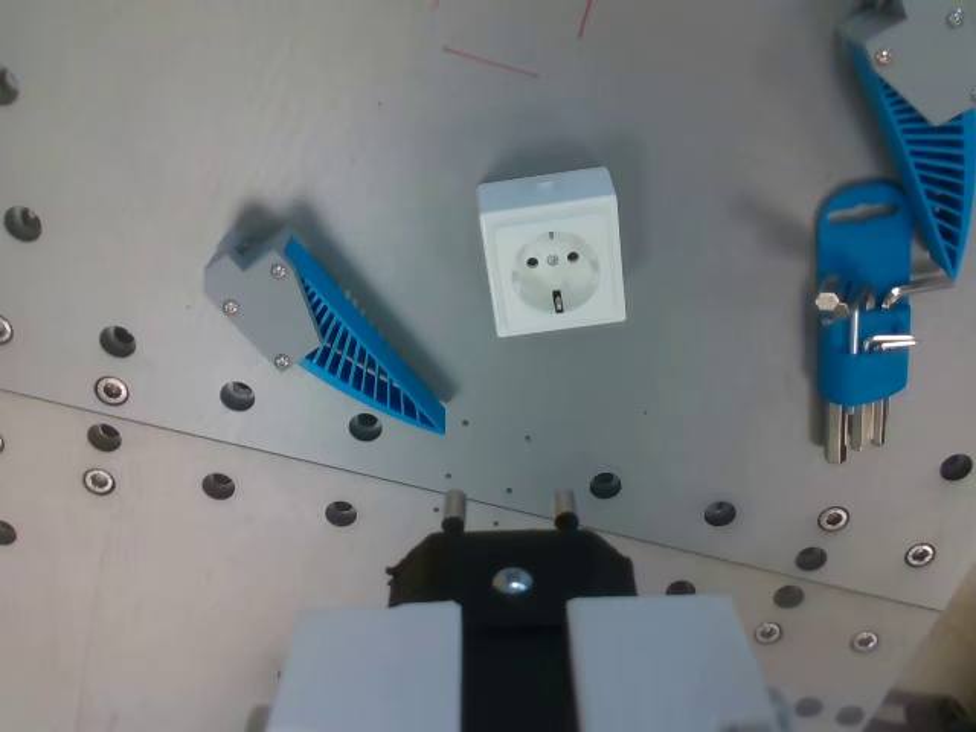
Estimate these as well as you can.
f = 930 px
Please provide the camera-relative position of the white socket as an (x, y, z) triple in mm, using the convention x right, y forward, z up. Answer: [31, 406, 63]
